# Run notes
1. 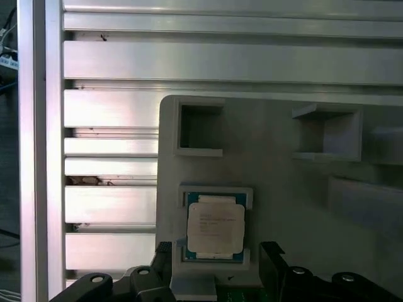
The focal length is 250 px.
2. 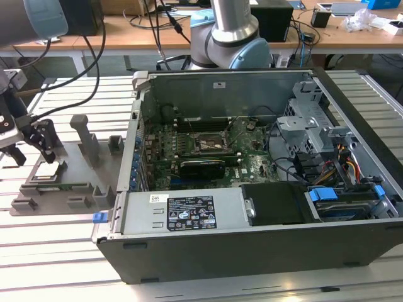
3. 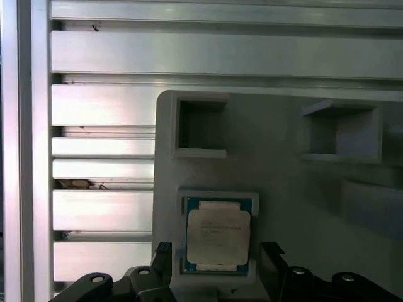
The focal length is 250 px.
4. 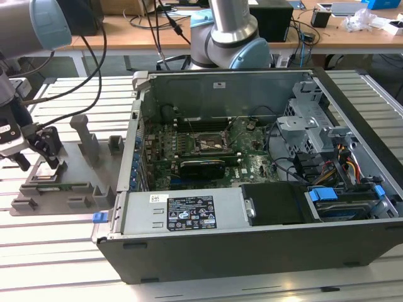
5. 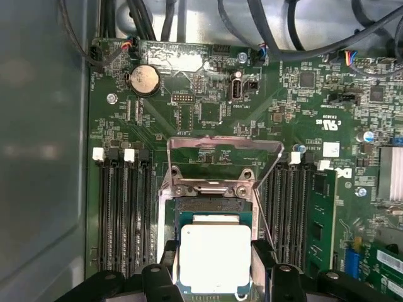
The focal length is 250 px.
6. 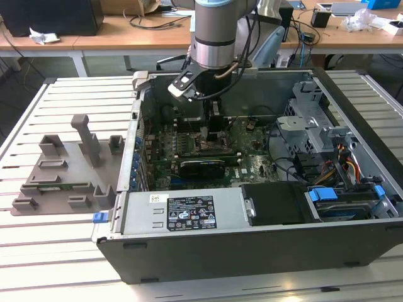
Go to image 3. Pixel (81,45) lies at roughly 18.5 cm from the camera.
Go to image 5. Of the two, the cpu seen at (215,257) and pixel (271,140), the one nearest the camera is the cpu seen at (215,257).
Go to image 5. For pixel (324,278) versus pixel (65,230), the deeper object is pixel (65,230).
